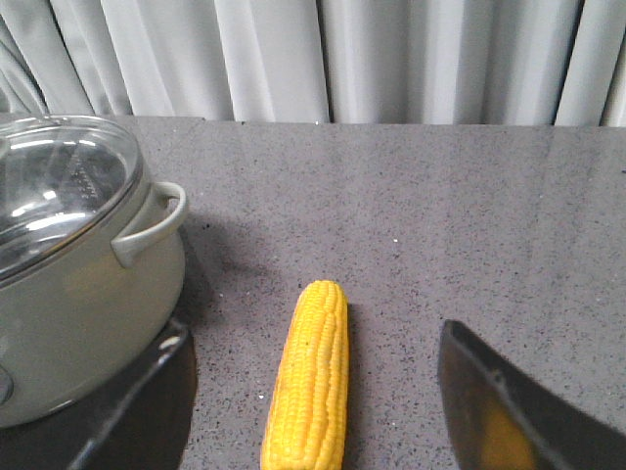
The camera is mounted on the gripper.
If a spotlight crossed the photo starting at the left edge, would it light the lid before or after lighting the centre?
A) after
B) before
B
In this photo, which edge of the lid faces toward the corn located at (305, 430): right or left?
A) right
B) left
A
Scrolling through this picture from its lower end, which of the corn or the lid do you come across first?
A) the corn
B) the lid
A
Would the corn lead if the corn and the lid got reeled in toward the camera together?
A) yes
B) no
A
